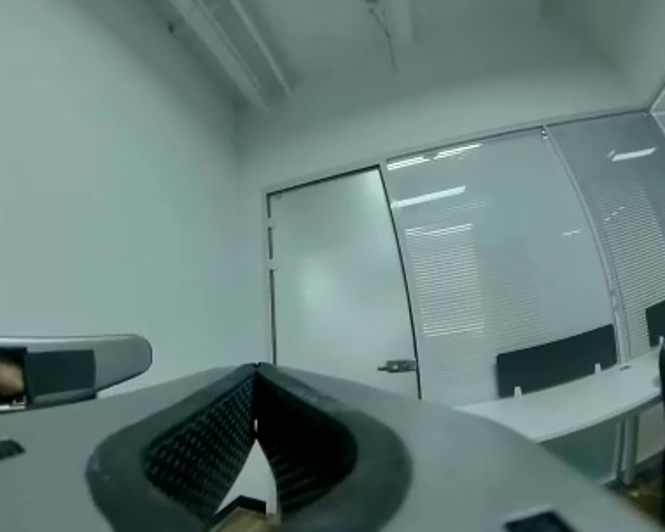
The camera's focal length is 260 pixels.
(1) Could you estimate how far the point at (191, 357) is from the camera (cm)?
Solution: 131.2
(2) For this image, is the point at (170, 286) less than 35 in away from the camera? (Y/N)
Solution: N
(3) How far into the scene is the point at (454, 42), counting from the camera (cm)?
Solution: 192.8
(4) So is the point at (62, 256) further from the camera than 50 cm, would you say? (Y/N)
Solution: Y
